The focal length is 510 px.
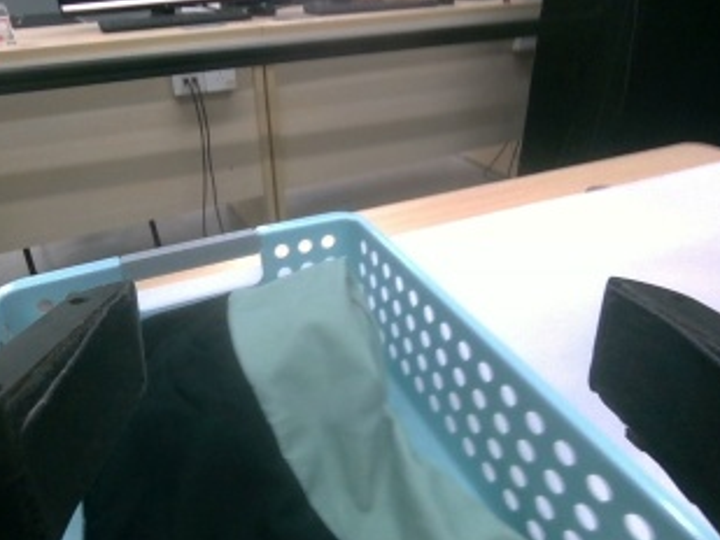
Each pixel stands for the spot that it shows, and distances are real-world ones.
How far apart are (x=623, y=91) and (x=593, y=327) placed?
133.2 centimetres

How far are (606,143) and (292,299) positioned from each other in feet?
5.08

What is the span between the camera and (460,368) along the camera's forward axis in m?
0.24

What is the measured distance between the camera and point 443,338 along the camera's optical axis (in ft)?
0.81

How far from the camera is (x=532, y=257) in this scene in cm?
44.1

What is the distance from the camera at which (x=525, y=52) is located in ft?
6.00

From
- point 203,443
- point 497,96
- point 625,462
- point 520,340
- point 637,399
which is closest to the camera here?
point 637,399

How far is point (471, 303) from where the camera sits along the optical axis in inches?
15.04

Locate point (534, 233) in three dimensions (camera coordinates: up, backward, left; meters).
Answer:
(0.033, -0.476, -0.158)

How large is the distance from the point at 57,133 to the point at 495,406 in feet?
4.31

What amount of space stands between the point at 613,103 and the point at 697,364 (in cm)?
161.6

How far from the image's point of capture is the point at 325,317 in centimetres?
22.0

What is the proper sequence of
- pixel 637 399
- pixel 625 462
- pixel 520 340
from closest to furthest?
pixel 637 399, pixel 625 462, pixel 520 340

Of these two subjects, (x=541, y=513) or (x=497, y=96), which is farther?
(x=497, y=96)

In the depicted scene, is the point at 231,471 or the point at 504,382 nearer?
the point at 231,471

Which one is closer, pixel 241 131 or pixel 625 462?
pixel 625 462

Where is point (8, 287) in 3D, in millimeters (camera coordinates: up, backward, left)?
(-9, -248, 184)

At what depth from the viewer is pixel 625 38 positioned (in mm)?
1381

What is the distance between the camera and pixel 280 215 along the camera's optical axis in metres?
1.63

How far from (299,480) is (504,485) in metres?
0.09

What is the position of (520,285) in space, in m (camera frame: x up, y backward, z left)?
(-0.012, -0.405, -0.124)

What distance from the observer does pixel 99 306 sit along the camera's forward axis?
0.08 meters

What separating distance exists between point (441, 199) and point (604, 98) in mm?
1132
